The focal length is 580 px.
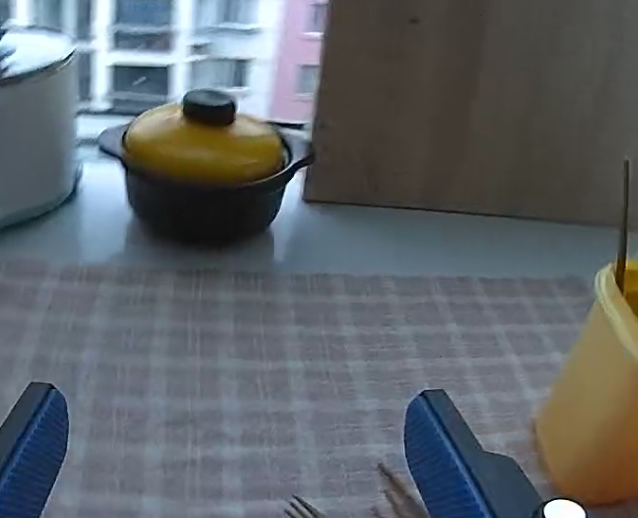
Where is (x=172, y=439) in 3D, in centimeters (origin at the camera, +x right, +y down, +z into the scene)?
(-9.0, 11.4, 34.6)

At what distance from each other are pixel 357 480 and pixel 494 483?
0.284 m

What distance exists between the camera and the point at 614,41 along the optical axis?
0.594 meters

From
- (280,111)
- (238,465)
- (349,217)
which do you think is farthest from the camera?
(280,111)

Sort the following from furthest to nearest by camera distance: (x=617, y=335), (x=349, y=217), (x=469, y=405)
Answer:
(x=349, y=217)
(x=469, y=405)
(x=617, y=335)

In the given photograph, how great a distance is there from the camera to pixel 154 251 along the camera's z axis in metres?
0.498

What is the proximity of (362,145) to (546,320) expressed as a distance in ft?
0.844

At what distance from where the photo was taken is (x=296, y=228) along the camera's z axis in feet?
1.883

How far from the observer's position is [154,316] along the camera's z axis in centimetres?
43.3

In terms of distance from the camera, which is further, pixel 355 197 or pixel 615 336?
pixel 355 197

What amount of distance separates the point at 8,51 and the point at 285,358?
36.6 centimetres

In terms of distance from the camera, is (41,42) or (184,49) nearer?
(41,42)

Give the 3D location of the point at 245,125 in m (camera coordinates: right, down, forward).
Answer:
(-0.066, -0.122, 0.522)

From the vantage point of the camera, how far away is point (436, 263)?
569mm

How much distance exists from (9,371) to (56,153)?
22.4 centimetres

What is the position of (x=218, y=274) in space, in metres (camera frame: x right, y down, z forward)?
(-0.085, 0.013, 0.490)

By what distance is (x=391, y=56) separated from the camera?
0.560 m

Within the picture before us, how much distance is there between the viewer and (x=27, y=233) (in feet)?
1.584

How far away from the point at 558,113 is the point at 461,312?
0.948 feet

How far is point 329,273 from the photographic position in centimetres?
52.4

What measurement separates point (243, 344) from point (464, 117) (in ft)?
1.158

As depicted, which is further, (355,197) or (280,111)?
(280,111)

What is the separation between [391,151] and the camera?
612 mm
